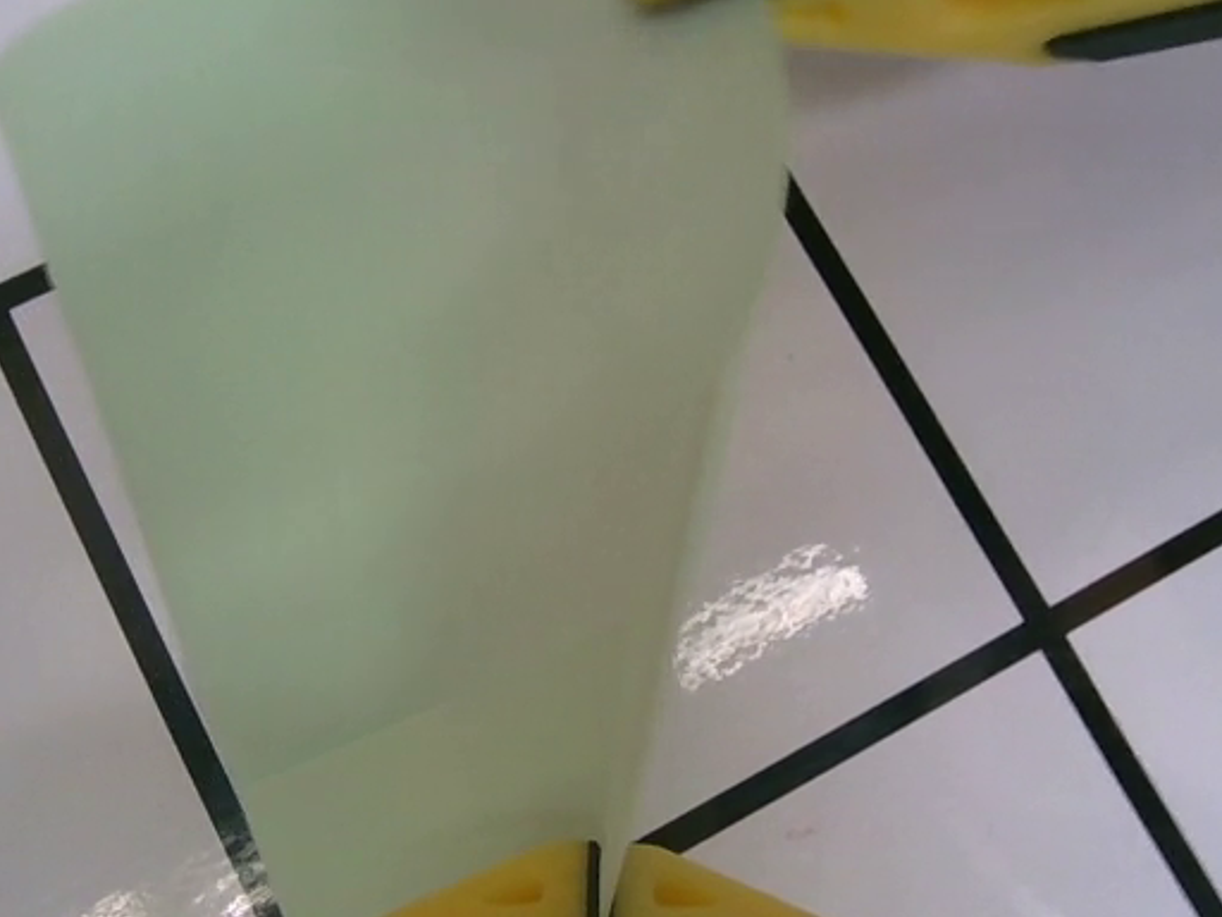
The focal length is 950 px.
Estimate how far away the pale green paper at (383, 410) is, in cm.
12.2
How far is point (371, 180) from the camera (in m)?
0.125
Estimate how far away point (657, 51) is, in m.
0.129
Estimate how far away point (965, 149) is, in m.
0.128
